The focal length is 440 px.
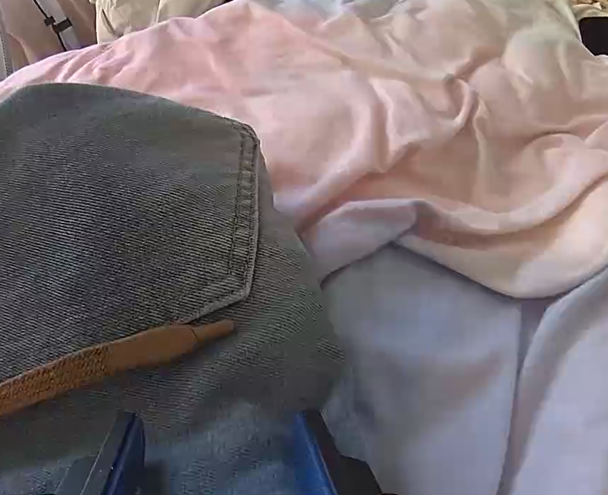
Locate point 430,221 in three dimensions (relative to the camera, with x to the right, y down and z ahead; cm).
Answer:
(5.7, -1.2, 19.1)

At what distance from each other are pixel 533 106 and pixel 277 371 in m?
0.228

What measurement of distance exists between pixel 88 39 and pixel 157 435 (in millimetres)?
1254

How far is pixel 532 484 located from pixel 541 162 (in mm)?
163

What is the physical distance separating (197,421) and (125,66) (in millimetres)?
317

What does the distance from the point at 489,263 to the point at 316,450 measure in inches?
4.93

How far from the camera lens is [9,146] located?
0.450 ft

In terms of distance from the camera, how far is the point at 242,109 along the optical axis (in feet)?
0.845

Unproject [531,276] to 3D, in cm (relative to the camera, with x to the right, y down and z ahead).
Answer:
(10.1, 0.9, 17.4)

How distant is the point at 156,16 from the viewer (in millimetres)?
727

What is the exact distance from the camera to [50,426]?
0.344ft

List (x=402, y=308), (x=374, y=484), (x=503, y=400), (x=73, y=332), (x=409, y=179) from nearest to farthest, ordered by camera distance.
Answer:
(x=374, y=484) < (x=73, y=332) < (x=503, y=400) < (x=402, y=308) < (x=409, y=179)

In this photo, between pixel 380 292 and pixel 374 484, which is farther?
pixel 380 292

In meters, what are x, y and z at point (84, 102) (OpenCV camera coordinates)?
(-0.085, -0.062, 0.155)

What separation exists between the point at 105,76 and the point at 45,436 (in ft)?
1.011

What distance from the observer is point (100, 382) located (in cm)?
11.2

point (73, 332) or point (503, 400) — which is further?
point (503, 400)

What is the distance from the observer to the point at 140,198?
5.36 inches

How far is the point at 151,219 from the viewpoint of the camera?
0.442 feet

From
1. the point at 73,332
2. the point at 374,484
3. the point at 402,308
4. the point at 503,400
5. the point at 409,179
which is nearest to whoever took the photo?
the point at 374,484

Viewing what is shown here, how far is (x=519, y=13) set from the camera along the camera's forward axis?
30.3cm

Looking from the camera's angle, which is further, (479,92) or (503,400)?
(479,92)

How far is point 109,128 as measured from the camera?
14.8 centimetres
